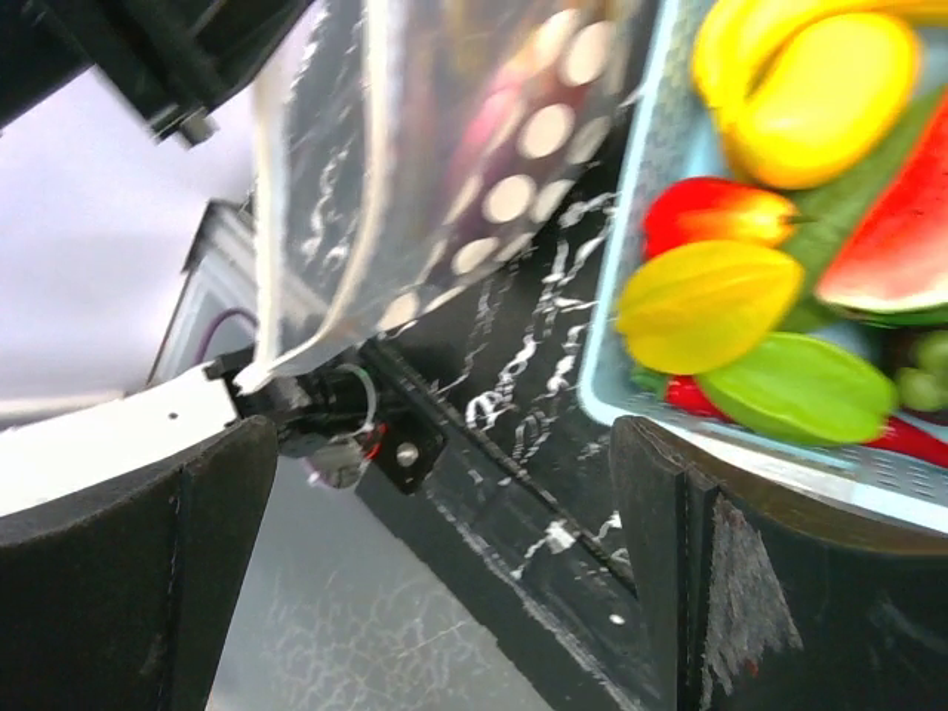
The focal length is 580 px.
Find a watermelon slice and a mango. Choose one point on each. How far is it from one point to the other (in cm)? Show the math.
Watermelon slice: at (886, 280), depth ≈ 24.8 cm
Mango: at (834, 92), depth ≈ 27.0 cm
Offset in the image plane ≈ 9.2 cm
Depth offset = 27.0 − 24.8 = 2.2 cm
Total distance = √(offset in the image plane² + depth offset²) = √(9.2² + 2.2²) = 9.5 cm
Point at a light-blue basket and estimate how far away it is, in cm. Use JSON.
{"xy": [673, 144], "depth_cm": 35.2}
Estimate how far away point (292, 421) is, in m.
0.422
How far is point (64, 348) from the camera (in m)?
0.640
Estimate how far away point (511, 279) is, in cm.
45.9
